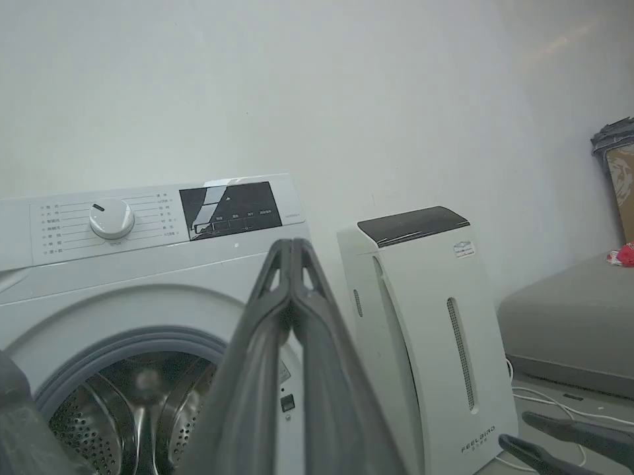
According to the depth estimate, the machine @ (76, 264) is 40 centimeters from the camera.
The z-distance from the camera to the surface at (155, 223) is 46 centimeters.
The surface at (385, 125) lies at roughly 137 centimeters from the camera.
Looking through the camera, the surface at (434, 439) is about 84 centimeters away.
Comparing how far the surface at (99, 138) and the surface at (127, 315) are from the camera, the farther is the surface at (99, 138).
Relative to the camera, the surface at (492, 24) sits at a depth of 171 centimeters.
